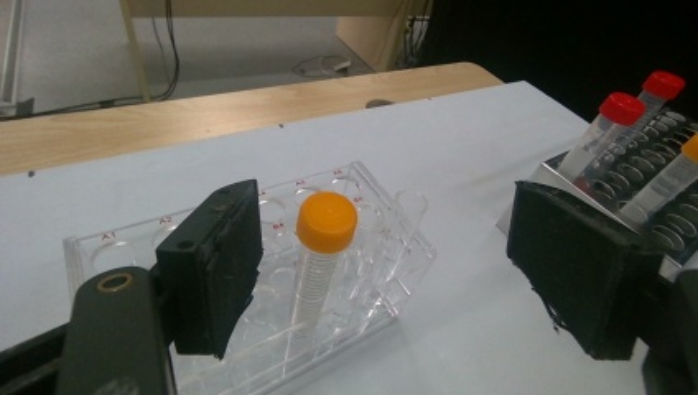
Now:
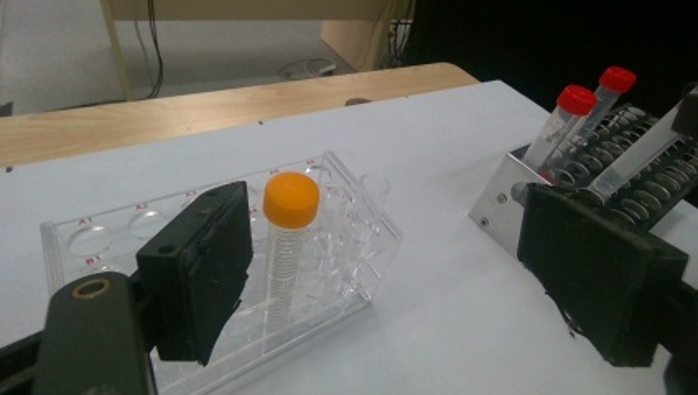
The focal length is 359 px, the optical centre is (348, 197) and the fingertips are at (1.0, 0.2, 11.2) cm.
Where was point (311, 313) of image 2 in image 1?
[337, 331]
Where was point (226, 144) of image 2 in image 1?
[247, 148]
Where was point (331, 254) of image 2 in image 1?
[361, 271]
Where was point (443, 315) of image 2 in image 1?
[472, 332]
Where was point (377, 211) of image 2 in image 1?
[411, 228]
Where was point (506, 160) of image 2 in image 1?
[539, 170]
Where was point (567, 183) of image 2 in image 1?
[602, 194]
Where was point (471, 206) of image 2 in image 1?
[499, 216]
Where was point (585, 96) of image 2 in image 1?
[631, 104]
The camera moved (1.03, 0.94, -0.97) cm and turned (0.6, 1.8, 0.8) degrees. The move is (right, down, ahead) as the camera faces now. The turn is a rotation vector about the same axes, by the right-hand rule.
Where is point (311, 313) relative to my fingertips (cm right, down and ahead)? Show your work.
In image 1: (337, 331)
Lens distortion: small
Without the rotation = (337, 331) rotated by (-0.6, -1.8, -0.8) degrees = (328, 336)
Parallax in y = 336 - 313 = 23 px
Pixels from centre = 336 - 197 = 139 px
Depth = (focal length · move down - pixels from centre · move ahead) / parallax = (359 · 0.94 - 139 · (-0.97)) / 23 = (337.46 - (-134.83)) / 23 = 472.29 / 23 = 20.5 cm
Right of the camera = (x - centre x) · depth / focal length = (311 - 348) · 20.5 / 359 = -2.1 cm
Down from the camera = (y - centre y) · depth / focal length = (313 - 197) · 20.5 / 359 = 6.6 cm
Offset = (right, down, depth) - fingertips = (-2.1, 6.6, 20.5) - (1.0, 0.2, 11.2) = (-3.1, 6.4, 9.3) cm
Would the fingertips close on that exact spot? no
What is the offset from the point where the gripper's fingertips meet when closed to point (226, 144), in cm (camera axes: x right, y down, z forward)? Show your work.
In image 1: (247, 148)
Lens distortion: small
Without the rotation = (247, 148) rotated by (-0.6, -1.8, -0.8) degrees = (234, 153)
Parallax in y = 153 - 144 = 9 px, too small to triangulate
Estimated depth ≈ 33.1 cm
Right of the camera = (x - centre x) · depth / focal length = (226 - 348) · 33.1 / 359 = -11.2 cm
Down from the camera = (y - centre y) · depth / focal length = (144 - 197) · 33.1 / 359 = -4.9 cm
Offset = (right, down, depth) - fingertips = (-11.2, -4.9, 33.1) - (1.0, 0.2, 11.2) = (-12.2, -5.1, 21.9) cm
Would the fingertips close on that exact spot? no
